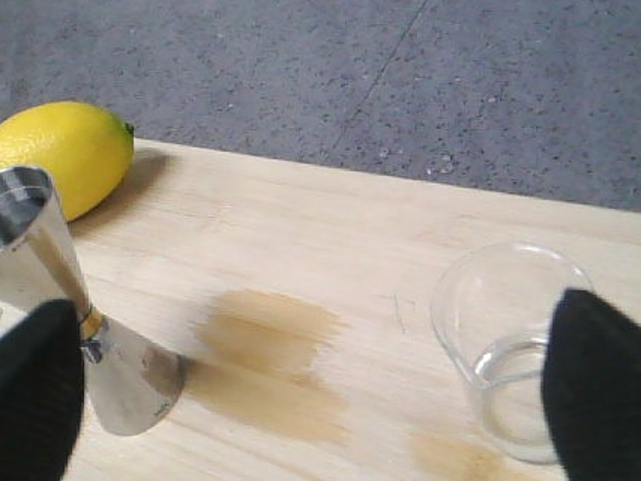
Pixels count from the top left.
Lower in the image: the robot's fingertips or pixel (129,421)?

In the image, pixel (129,421) appears lower than the robot's fingertips.

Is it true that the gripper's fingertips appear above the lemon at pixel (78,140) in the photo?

No.

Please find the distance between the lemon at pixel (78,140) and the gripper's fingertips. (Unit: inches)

I estimate 11.9 in.

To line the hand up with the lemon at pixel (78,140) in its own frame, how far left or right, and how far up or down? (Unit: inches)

Go 4.9 in left and 2.4 in down.

